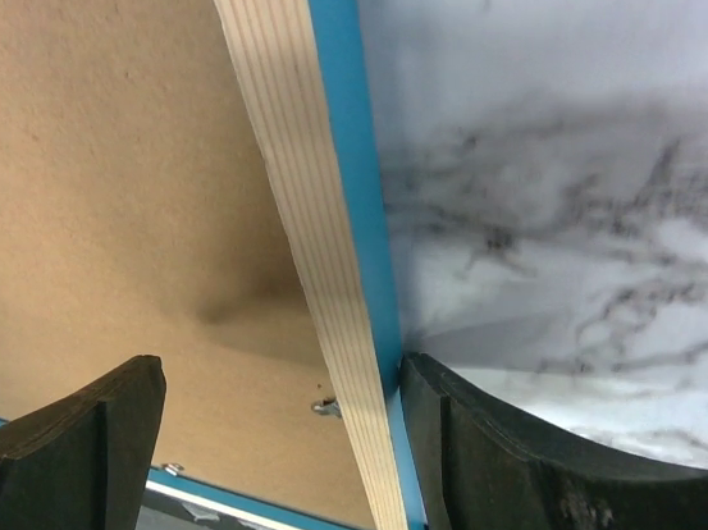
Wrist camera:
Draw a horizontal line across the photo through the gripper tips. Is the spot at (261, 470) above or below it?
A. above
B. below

B

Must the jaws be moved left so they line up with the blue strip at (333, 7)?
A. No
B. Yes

A

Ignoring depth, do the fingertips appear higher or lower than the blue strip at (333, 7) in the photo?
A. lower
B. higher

A

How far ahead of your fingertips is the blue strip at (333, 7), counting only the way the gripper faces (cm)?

0.7 centimeters

